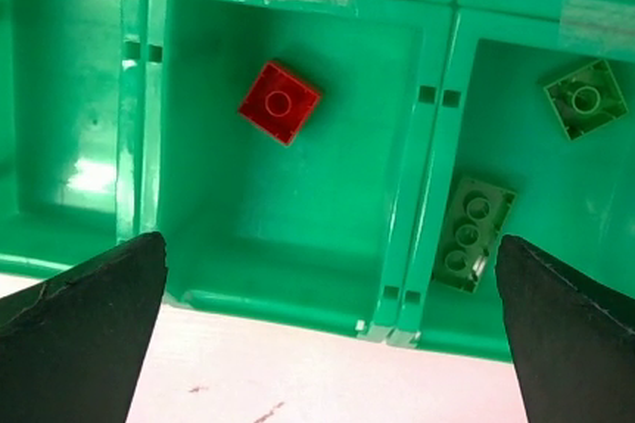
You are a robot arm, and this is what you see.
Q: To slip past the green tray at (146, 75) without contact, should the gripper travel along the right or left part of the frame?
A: right
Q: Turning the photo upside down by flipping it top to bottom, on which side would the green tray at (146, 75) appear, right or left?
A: left
